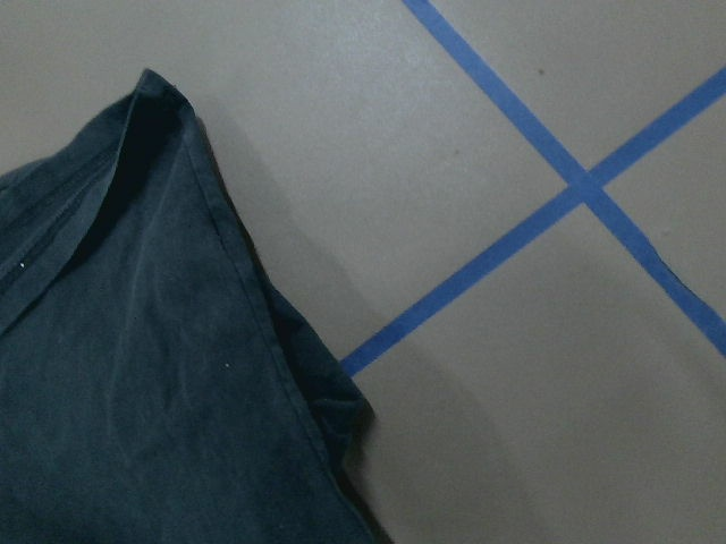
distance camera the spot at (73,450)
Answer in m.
0.286
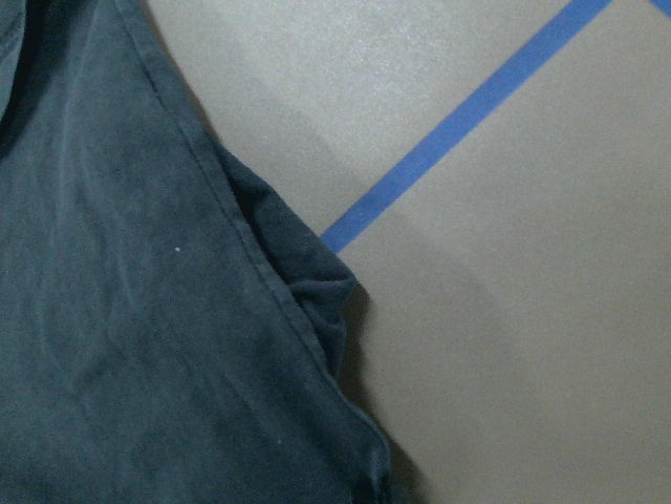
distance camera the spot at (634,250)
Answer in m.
0.157
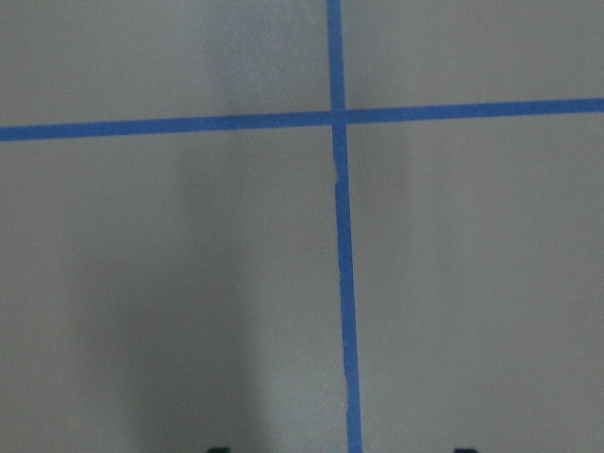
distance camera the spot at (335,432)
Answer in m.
0.303
